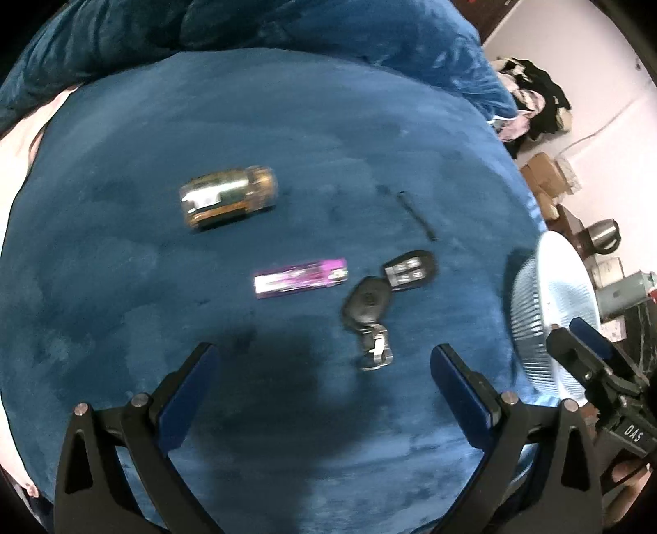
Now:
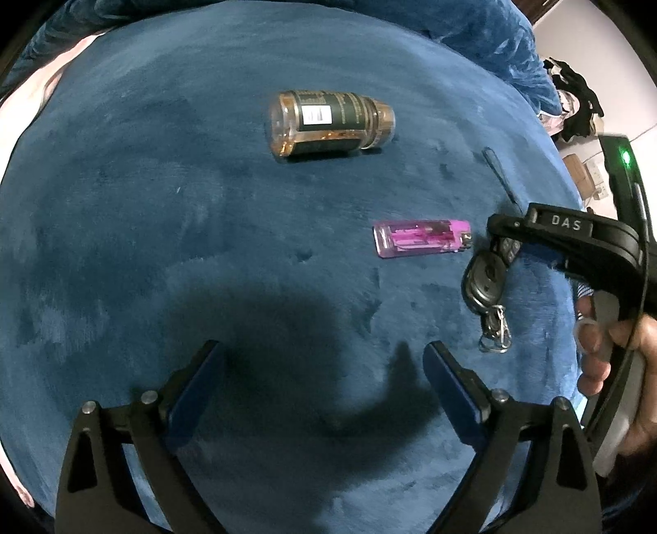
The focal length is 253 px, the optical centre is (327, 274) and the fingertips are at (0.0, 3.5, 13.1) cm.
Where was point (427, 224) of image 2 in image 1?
[298, 268]
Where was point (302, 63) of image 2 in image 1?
[222, 129]
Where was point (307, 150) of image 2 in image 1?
[211, 222]
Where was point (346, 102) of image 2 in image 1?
[230, 180]
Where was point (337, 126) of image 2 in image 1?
[225, 203]
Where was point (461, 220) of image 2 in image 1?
[337, 259]
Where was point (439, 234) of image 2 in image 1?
[310, 275]
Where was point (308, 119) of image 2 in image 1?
[200, 203]
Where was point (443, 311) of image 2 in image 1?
[313, 336]
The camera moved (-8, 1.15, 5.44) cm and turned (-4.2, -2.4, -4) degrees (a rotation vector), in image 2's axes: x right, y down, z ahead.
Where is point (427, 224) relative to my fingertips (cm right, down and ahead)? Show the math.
Match in image 1: (298, 268)
Lens distortion: small
Without the rotation = (298, 268) rotated by (4.2, 2.4, 4) degrees = (310, 248)
Shift in x = 310 - 427 = -117 px
Pixels from centre = 310 - 327 = -17 px
Depth = (focal length * move right - pixels from centre * move ahead) / shift = (253 * (-8) - (-17) * 5.44) / (-117) = (-2024 - (-92.48)) / (-117) = -1931.52 / (-117) = 16.5 cm
Right of the camera ~ 7.0 cm
Down from the camera ~ -3.5 cm
Offset = (right, down, depth) - fingertips = (7.0, -3.5, 16.5) - (0.0, 3.5, 13.1) = (7.0, -7.0, 3.4) cm
If I closed now, would that point be between the fingertips? no
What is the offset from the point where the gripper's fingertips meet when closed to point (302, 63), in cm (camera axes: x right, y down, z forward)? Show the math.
Match in image 1: (222, 129)
Lens distortion: too large to triangulate
Depth ~ 19.7 cm
Right of the camera ~ -2.6 cm
Down from the camera ~ -22.3 cm
Offset = (right, down, depth) - fingertips = (-2.6, -22.3, 19.7) - (0.0, 3.5, 13.1) = (-2.6, -25.8, 6.6) cm
If I closed now, would that point be between the fingertips? no
